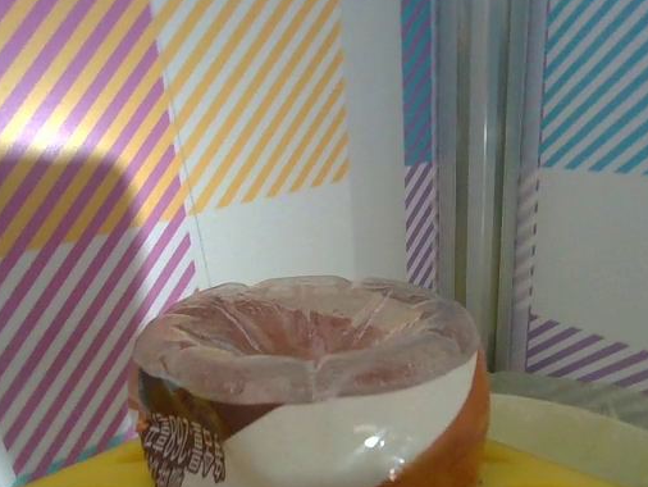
As far as I can tell, the brown-orange bottle located at (x=313, y=422) is 0.057 metres from the camera.
The real-world distance between the surface at (x=165, y=336) and the brown-orange bottle located at (x=313, y=422) is approximately 0.031 metres.
The distance of the surface at (x=3, y=287) from the surface at (x=135, y=303) is about 0.048 metres.
From the lens, the surface at (x=571, y=57) is about 0.253 metres away.
The distance from the camera to the surface at (x=3, y=287) is 0.174 metres.
The z-distance from the camera to the surface at (x=204, y=255) is 0.218 metres.
